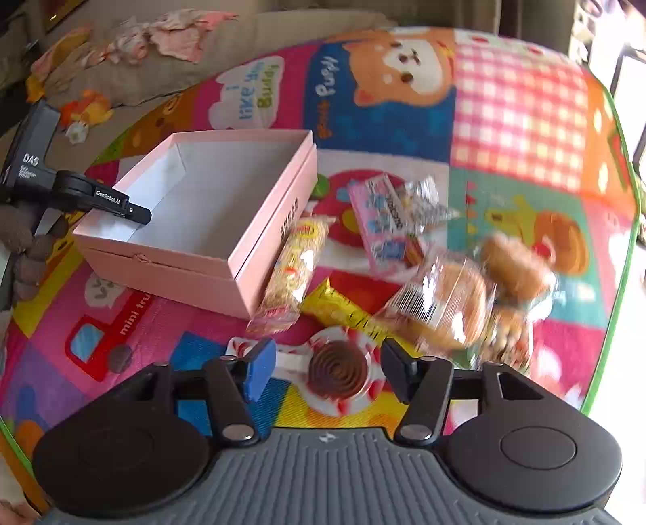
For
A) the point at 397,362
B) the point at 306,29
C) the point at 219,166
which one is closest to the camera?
the point at 397,362

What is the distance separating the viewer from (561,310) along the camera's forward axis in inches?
8.73

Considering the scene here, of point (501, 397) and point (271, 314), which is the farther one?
point (271, 314)

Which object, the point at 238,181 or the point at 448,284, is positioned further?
the point at 238,181

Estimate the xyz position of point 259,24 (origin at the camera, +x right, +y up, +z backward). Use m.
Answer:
(-0.233, 0.855, -0.752)

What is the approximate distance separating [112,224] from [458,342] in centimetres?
33.7

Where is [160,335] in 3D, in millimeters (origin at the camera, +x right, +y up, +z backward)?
(-139, -51, -222)

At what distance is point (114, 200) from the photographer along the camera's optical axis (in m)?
0.223

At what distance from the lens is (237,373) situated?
93 mm

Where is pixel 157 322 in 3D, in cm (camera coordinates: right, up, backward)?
(-14.6, -4.2, -22.9)

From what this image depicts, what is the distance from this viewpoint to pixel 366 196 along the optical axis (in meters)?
0.289

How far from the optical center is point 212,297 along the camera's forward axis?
214 millimetres

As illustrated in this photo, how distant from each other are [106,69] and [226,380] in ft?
5.619

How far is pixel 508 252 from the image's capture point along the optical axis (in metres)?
0.221

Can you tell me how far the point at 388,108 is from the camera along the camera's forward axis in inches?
13.10

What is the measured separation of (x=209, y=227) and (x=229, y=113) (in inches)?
8.66

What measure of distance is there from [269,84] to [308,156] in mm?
178

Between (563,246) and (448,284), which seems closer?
(448,284)

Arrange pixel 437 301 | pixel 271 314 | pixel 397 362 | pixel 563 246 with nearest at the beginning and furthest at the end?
pixel 397 362 → pixel 437 301 → pixel 271 314 → pixel 563 246

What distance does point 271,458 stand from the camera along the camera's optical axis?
49 mm

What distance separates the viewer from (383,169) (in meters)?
0.351

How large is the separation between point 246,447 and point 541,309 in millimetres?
251

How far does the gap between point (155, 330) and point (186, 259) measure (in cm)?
8.8
